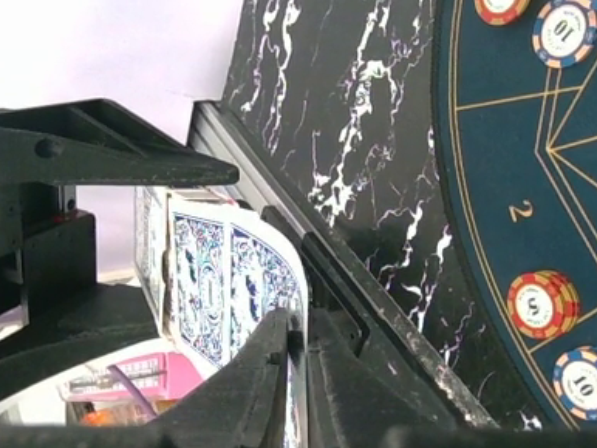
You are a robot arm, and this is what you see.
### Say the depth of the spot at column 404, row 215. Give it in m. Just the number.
0.481

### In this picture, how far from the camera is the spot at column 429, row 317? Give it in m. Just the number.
0.467

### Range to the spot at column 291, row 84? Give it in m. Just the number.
0.606

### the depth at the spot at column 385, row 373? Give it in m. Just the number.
0.524

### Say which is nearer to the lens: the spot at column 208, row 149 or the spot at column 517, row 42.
spot at column 517, row 42

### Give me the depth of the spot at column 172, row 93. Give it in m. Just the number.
0.770

